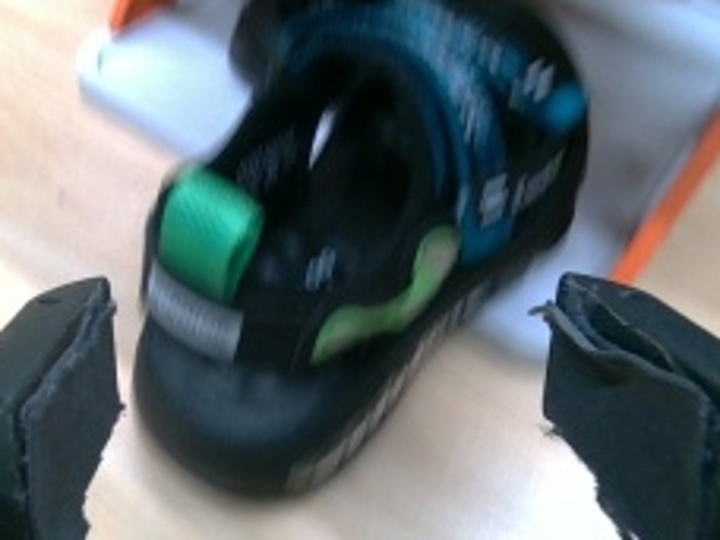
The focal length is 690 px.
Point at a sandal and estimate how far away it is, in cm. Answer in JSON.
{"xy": [380, 200], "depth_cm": 19.7}
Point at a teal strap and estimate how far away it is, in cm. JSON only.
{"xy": [213, 222], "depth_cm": 17.2}
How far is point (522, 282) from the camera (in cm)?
23.4
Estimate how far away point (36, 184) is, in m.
0.268
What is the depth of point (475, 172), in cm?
18.3
